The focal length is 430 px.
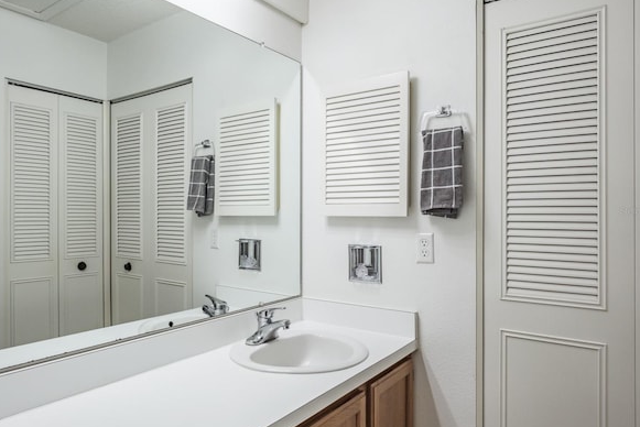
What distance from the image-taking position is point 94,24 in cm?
125

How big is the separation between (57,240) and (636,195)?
67.9 inches

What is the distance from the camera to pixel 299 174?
2.07 m

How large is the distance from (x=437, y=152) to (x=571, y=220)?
0.50m

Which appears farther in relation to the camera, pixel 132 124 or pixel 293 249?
pixel 293 249

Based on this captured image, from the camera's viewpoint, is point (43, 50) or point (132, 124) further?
point (132, 124)

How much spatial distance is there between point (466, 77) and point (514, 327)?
3.06ft

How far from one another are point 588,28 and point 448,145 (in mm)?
566

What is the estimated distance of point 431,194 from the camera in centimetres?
163

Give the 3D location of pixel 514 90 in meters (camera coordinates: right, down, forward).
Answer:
(0.70, -0.44, 1.56)

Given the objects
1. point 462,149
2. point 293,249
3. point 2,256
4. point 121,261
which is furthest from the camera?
point 293,249

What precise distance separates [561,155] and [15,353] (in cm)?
173

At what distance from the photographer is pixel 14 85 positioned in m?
1.08

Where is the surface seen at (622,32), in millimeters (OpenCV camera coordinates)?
(951, -569, 1379)

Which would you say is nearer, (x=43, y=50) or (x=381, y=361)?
(x=43, y=50)

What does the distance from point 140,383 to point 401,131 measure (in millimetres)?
1281

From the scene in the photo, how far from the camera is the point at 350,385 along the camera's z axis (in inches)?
53.1

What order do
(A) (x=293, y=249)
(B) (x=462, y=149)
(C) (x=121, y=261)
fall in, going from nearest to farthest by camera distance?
(C) (x=121, y=261)
(B) (x=462, y=149)
(A) (x=293, y=249)

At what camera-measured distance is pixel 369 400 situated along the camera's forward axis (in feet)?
4.83

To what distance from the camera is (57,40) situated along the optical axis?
3.84ft

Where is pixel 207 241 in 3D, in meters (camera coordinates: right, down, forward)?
(-0.44, 0.11, 1.68)

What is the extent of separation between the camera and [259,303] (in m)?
1.88

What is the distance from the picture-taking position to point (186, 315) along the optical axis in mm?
1564
